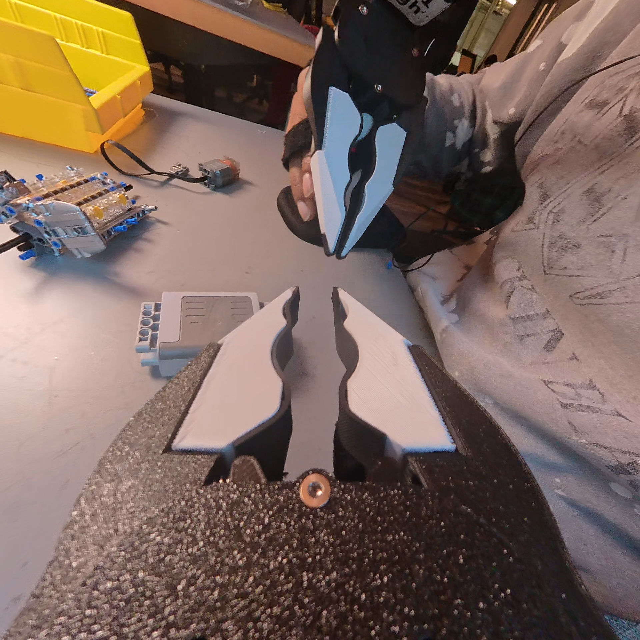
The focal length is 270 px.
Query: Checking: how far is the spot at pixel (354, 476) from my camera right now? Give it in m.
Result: 0.173m
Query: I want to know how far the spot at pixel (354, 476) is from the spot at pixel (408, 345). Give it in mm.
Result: 121mm
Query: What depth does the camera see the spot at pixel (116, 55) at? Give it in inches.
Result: 15.0in
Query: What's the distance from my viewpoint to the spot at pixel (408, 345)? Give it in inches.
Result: 3.8in
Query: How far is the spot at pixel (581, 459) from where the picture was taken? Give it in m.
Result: 0.168m
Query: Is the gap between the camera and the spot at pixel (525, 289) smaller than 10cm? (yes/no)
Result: no
